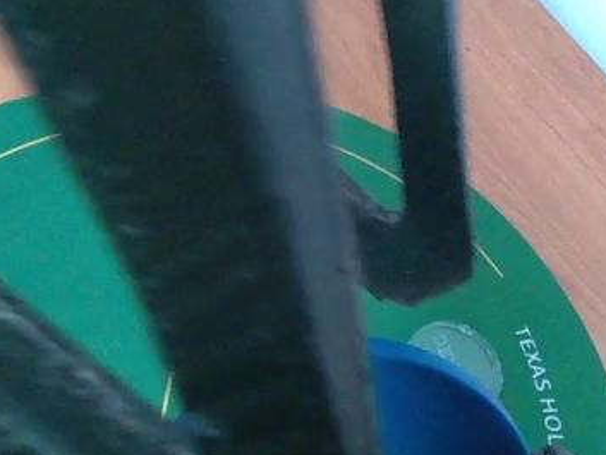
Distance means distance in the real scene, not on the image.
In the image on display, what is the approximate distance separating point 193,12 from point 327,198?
14 mm

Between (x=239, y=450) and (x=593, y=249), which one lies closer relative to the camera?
(x=239, y=450)

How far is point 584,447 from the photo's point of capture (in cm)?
38.1

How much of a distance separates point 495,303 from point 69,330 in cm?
25.5

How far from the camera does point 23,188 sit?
0.40 metres

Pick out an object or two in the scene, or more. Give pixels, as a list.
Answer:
- clear disc (457, 347)

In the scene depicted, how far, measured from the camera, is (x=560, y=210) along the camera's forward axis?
1.590ft

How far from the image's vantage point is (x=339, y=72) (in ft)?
1.70

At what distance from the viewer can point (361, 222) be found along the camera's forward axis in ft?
0.34

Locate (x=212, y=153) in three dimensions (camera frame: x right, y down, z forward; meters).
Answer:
(-0.005, -0.004, 0.039)

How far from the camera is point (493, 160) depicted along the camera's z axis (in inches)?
19.63

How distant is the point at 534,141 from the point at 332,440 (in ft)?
1.68

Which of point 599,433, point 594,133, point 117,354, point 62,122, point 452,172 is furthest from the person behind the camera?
point 594,133

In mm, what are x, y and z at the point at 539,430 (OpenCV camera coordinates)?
(138, 118, 382)

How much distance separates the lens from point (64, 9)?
0.118 feet

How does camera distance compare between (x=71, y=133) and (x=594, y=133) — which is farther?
(x=594, y=133)

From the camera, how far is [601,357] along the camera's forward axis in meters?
0.42
